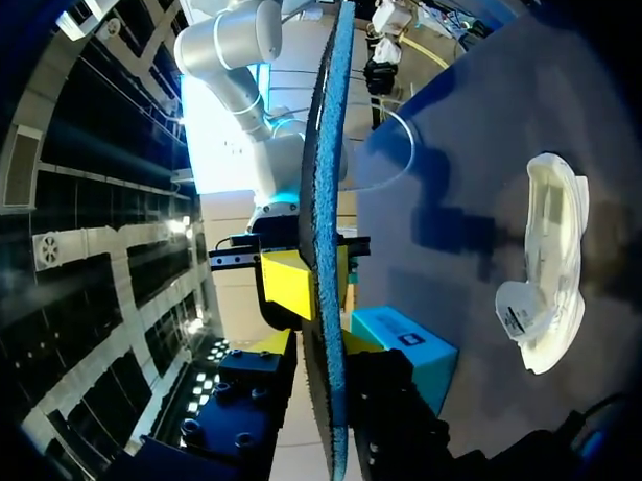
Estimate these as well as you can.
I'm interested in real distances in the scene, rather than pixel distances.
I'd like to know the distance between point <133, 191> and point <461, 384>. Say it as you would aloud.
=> five hundred eighty-four centimetres
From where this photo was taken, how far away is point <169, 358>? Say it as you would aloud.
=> four hundred fifty-two centimetres
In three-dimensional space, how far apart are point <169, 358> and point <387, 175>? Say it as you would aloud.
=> six hundred ninety centimetres
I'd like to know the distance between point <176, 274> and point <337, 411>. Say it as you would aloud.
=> six hundred ninety centimetres
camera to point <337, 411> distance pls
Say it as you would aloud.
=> six centimetres
